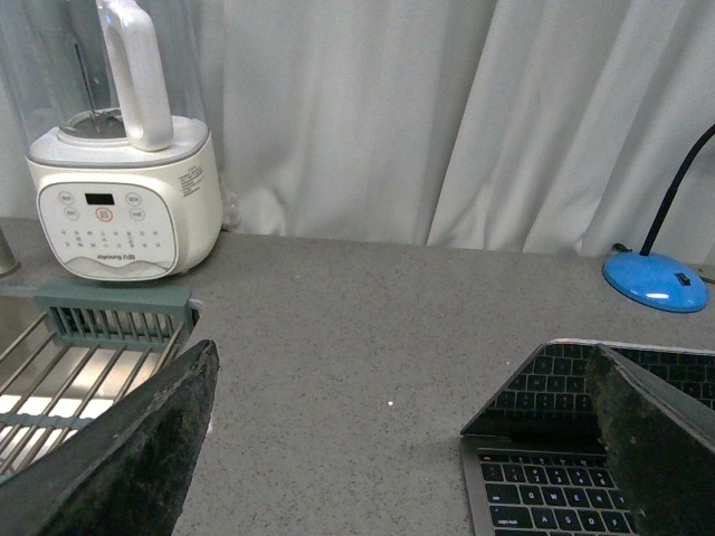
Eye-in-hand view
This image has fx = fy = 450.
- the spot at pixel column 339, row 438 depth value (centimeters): 41
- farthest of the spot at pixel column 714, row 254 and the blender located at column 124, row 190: spot at pixel column 714, row 254
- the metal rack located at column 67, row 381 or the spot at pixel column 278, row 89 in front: metal rack located at column 67, row 381
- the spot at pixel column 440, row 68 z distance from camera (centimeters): 57
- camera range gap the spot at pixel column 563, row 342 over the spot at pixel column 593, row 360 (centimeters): 16
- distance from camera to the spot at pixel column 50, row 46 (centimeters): 50
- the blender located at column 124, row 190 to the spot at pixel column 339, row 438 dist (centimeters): 36
